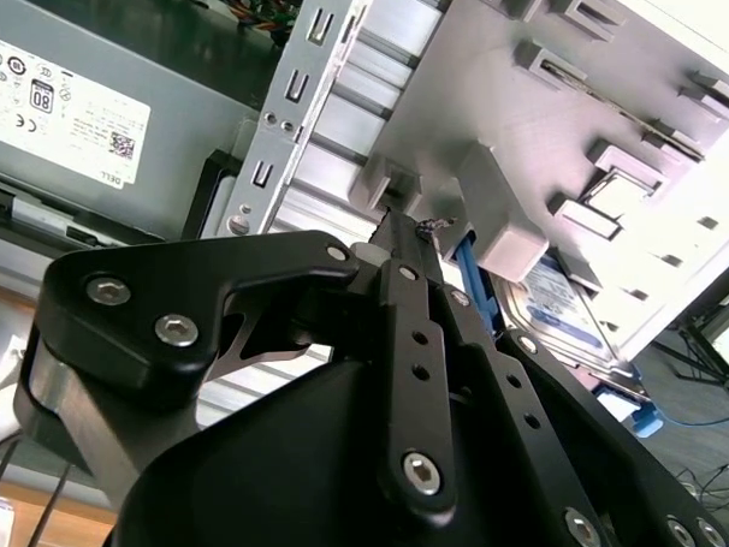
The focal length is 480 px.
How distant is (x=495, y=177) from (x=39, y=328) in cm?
26.5

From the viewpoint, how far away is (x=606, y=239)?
1.221ft

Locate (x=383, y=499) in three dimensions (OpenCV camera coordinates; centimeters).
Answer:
(0.2, 2.9, 6.0)

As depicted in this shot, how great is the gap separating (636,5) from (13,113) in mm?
350

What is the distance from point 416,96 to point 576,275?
17.9 cm

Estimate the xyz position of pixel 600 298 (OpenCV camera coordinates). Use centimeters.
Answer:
(21.1, 2.3, 42.3)

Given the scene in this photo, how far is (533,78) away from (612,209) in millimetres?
120

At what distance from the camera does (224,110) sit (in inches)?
7.56

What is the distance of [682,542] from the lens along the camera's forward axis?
76mm

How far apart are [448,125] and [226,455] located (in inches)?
12.54

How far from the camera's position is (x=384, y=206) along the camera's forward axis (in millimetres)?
343

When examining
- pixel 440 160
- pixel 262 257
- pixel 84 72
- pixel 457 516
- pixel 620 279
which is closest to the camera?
pixel 457 516

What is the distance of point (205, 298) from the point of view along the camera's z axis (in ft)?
0.270

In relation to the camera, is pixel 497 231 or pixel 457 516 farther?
pixel 497 231

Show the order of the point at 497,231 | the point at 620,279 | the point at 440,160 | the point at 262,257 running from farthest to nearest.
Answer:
the point at 620,279 → the point at 440,160 → the point at 497,231 → the point at 262,257

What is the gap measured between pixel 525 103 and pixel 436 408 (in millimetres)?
308

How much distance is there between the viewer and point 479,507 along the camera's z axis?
71mm

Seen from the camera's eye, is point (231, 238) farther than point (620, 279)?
No

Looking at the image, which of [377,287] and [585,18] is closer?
[377,287]

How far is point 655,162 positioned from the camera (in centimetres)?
34.7

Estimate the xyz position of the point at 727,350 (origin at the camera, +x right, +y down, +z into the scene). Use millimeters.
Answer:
(987, 209, 1279)

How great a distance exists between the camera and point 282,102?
17.5cm

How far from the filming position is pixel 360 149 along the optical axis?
1.179 ft
